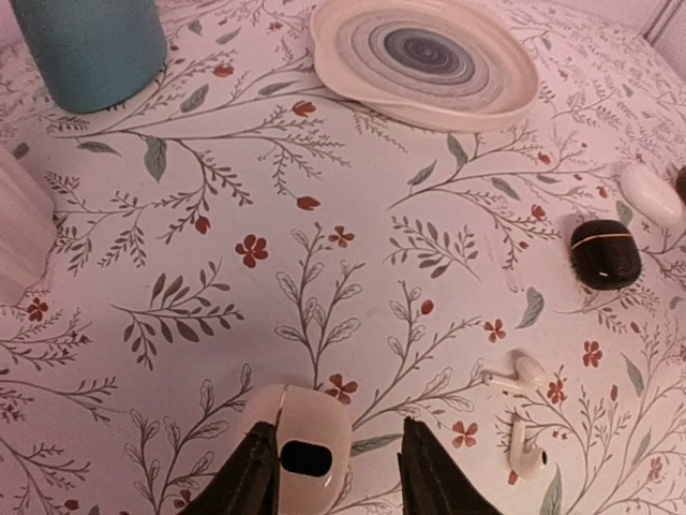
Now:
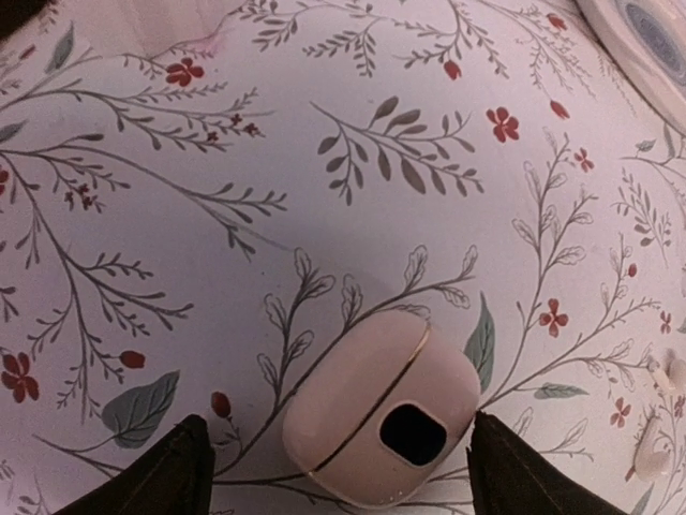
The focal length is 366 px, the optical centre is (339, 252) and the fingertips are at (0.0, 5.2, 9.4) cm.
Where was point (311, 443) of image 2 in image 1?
out of view
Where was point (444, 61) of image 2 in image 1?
[195, 220]
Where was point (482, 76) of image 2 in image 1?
[229, 215]
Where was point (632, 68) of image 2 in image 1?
[385, 109]
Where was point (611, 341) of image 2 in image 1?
[420, 381]
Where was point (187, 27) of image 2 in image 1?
[24, 279]
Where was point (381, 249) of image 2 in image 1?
[180, 392]
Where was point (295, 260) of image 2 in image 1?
[132, 417]
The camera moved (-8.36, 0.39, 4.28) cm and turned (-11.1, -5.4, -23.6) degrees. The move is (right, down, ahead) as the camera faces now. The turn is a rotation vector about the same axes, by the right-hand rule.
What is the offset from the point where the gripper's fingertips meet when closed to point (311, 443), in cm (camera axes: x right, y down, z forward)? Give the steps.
Same point in image 1: out of view, so can't triangulate
Estimated depth: about 8.5 cm
Right of the camera: about -0.7 cm
Down from the camera: about 4.9 cm
From the fingertips = (right, down, depth) - fingertips = (-0.7, 4.9, 8.5) - (0.0, 5.2, 9.4) = (-0.7, -0.3, -0.9) cm
Between the fingers? yes
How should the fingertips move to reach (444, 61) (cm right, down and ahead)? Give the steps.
Same point in image 1: (195, 220)
Lens distortion: too large to triangulate
Estimated depth: about 13.6 cm
Right of the camera: about 4.4 cm
Down from the camera: about -8.0 cm
From the fingertips = (right, down, depth) - fingertips = (4.4, -8.0, 13.6) - (0.0, 5.2, 9.4) = (4.4, -13.2, 4.2) cm
Between the fingers? no
